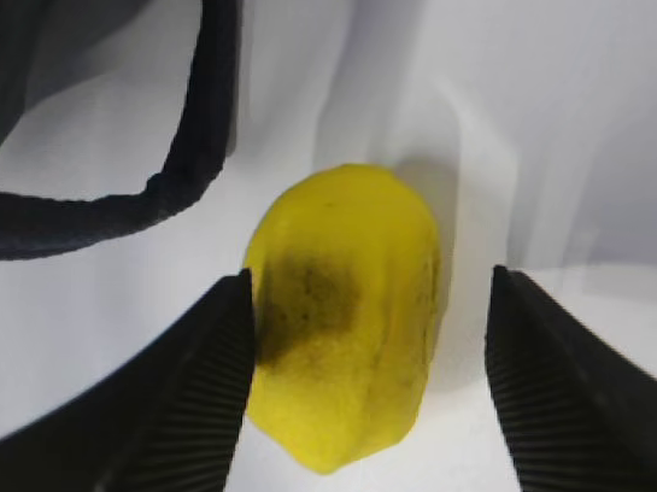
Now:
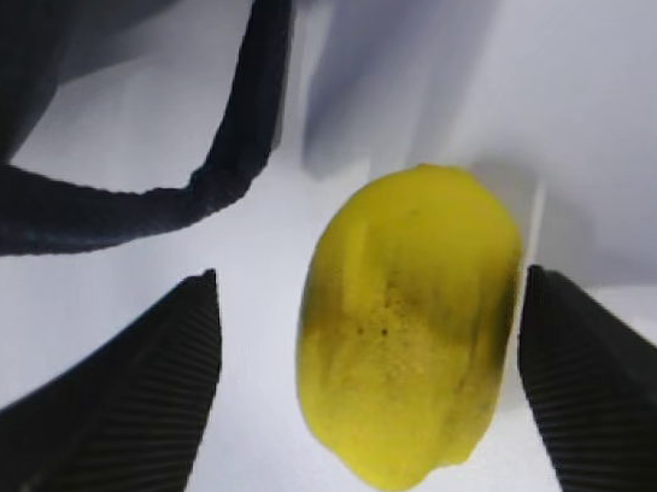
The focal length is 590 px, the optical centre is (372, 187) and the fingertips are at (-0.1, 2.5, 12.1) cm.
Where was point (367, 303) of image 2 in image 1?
[289, 290]
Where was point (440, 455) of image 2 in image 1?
[364, 431]
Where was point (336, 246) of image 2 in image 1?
[263, 241]
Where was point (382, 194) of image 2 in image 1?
[306, 192]
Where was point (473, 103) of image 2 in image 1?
[403, 101]
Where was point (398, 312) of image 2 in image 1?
[317, 297]
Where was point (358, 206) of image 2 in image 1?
[284, 204]
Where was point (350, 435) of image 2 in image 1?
[282, 419]
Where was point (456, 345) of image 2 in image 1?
[370, 325]
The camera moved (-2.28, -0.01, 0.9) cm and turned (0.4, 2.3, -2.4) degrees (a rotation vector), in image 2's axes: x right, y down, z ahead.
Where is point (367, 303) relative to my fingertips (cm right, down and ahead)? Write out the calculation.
Same point in image 1: (289, 290)
Lens distortion: small
With the camera's turn undone = (289, 290) rotated by (-0.4, -2.3, 2.4) degrees = (260, 291)
Shift in x = 260 - 367 = -107 px
Pixels from centre = 260 - 372 = -112 px
Depth = (focal length · move right - pixels from centre · move ahead) / shift = (590 · (-2.28) - (-112) · 0.9) / (-107) = (-1345.2 - (-100.8)) / (-107) = -1244.4 / (-107) = 11.6 cm
Right of the camera = (x - centre x) · depth / focal length = (367 - 372) · 11.6 / 590 = -0.1 cm
Down from the camera = (y - centre y) · depth / focal length = (303 - 187) · 11.6 / 590 = 2.3 cm
Offset = (right, down, depth) - fingertips = (-0.1, 2.3, 11.6) - (-0.1, 2.5, 12.1) = (0.0, -0.2, -0.5) cm
Would the fingertips close on that exact spot? yes
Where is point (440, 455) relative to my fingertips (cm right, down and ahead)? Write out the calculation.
Same point in image 1: (364, 431)
Lens distortion: small
With the camera's turn undone = (364, 431) rotated by (-0.4, -2.3, 2.4) degrees = (330, 435)
Shift in x = 330 - 440 = -110 px
Pixels from centre = 330 - 372 = -42 px
Depth = (focal length · move right - pixels from centre · move ahead) / shift = (590 · (-2.28) - (-42) · 0.9) / (-110) = (-1345.2 - (-37.8)) / (-110) = -1307.4 / (-110) = 11.9 cm
Right of the camera = (x - centre x) · depth / focal length = (440 - 372) · 11.9 / 590 = 1.4 cm
Down from the camera = (y - centre y) · depth / focal length = (455 - 187) · 11.9 / 590 = 5.4 cm
Offset = (right, down, depth) - fingertips = (1.4, 5.4, 11.9) - (-0.1, 2.5, 12.1) = (1.5, 2.9, -0.2) cm
Would the fingertips close on that exact spot? no
